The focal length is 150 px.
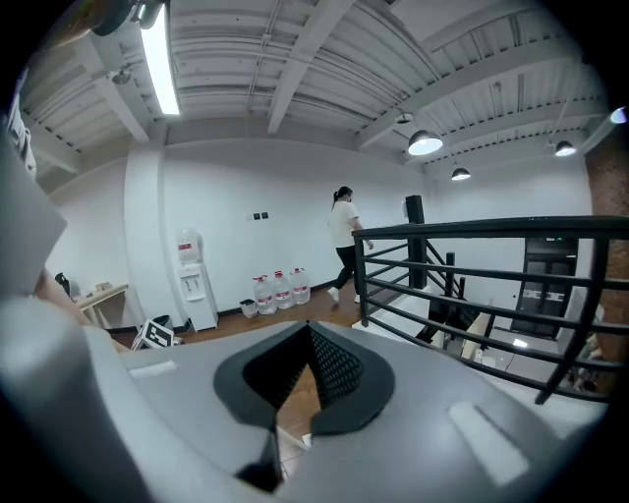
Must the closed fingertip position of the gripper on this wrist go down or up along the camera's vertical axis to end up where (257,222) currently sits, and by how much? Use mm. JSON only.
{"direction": "up", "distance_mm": 408}

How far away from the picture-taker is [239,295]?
6.669ft

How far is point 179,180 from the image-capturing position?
60.89 inches

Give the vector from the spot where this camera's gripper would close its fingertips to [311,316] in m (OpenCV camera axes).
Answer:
(0.000, 0.828, 1.650)

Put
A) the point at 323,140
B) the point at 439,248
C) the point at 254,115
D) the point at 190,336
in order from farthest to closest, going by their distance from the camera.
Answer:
1. the point at 439,248
2. the point at 323,140
3. the point at 254,115
4. the point at 190,336

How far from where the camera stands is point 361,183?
282.7cm

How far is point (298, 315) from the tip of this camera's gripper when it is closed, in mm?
1915

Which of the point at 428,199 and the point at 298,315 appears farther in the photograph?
the point at 428,199

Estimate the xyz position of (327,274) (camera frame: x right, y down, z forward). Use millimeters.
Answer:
(291, 505, 2642)

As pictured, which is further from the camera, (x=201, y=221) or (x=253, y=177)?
(x=253, y=177)

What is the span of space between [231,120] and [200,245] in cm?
195.7

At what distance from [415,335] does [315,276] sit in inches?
69.59

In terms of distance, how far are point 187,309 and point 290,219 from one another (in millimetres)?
1933

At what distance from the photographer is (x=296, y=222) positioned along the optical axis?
2.333 metres

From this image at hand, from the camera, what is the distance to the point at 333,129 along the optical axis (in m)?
2.451

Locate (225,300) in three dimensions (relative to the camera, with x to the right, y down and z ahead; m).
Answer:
(-1.270, 0.791, 1.944)

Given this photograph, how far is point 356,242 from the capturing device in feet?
3.867

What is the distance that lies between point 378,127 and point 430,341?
13.392ft

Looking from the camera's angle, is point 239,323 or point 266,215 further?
point 266,215

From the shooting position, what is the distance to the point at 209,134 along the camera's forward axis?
63.75 inches

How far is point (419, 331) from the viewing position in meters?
1.617

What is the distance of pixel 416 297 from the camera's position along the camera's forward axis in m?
1.494

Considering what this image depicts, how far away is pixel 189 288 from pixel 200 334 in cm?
62.9

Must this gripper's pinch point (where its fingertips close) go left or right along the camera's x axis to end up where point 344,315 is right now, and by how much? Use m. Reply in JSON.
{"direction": "right", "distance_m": 0.402}

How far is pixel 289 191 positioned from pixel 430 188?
5.099 m

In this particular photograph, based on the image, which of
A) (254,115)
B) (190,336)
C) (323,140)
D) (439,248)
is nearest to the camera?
(190,336)

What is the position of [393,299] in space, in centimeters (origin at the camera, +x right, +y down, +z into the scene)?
(89.0, 57.1, 144.3)
